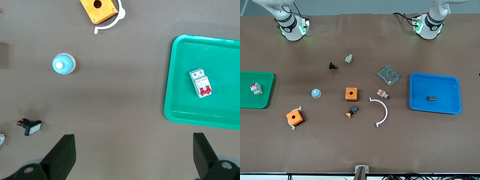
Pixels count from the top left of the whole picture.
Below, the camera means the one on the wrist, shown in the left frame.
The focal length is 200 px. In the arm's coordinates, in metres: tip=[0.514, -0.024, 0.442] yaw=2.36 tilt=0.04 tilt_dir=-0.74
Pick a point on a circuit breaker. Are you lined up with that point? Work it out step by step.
Circuit breaker: pixel (201, 83)
Spot straight below the gripper: (147, 66)
Offset right in the image ≈ 0.147 m
Offset up in the image ≈ -0.039 m
Image right, in the arm's axes = (cos(yaw), sin(yaw)) = (cos(2.36), sin(2.36)) = (-0.710, 0.704)
Image up, in the arm's axes = (-sin(yaw), cos(yaw)) = (-0.704, -0.710)
Move = offset right × image right + offset up × image up = 0.147 × (-0.710, 0.704) + (-0.039) × (-0.704, -0.710) = (-0.077, 0.131) m
Target = tip + move = (0.514, -0.024) + (-0.077, 0.131) = (0.437, 0.107) m
Distance to move = √((-0.077)² + 0.131²) = 0.152 m
Lined up (within 0.02 m)? 0.152 ≥ 0.02, so no
